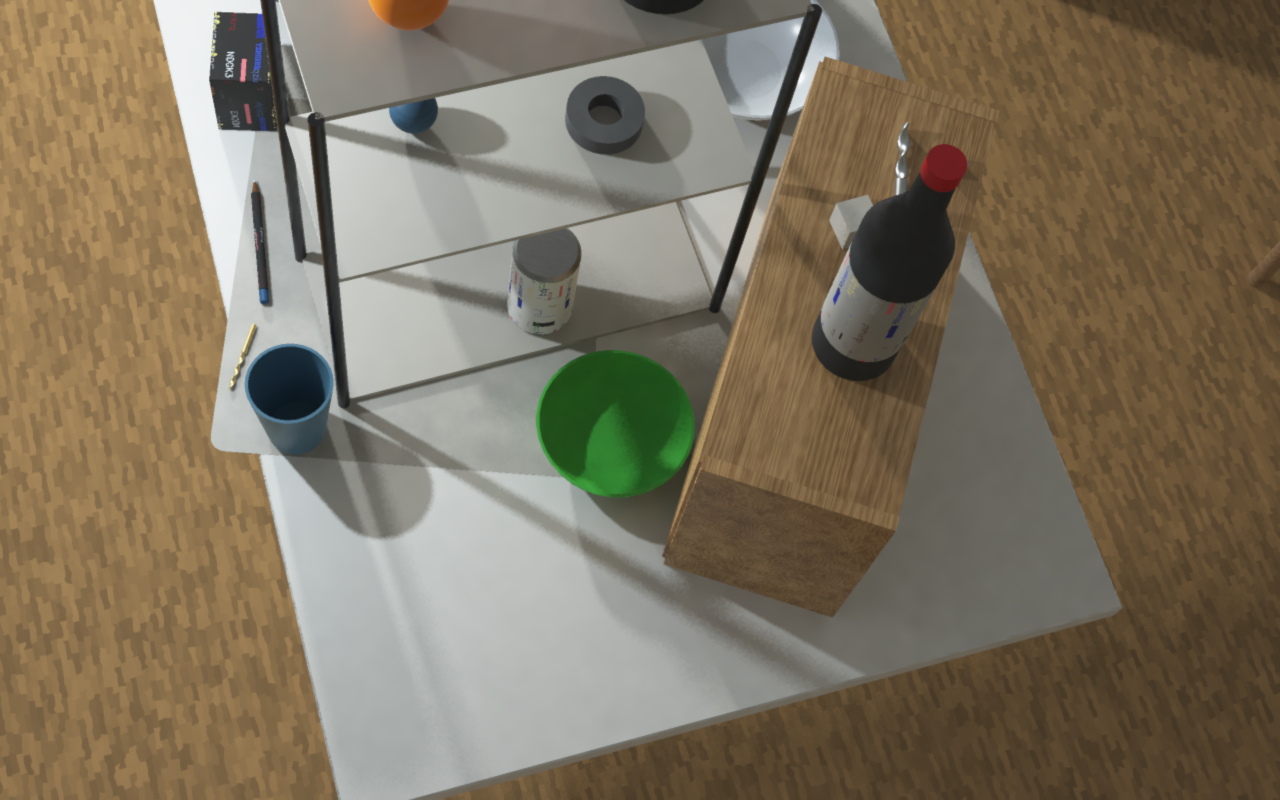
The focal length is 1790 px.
[INFO] depth to the cup at (291, 395): 1.73 m.
[INFO] nearer item, the box at (241, 73) vs point (96, 371): The box at (241, 73).
[INFO] lens-to-point (587, 244) distance: 1.85 m.
[INFO] sensor-to-cube at (849, 218) distance: 1.57 m.
[INFO] point (462, 419) distance to camera: 1.76 m.
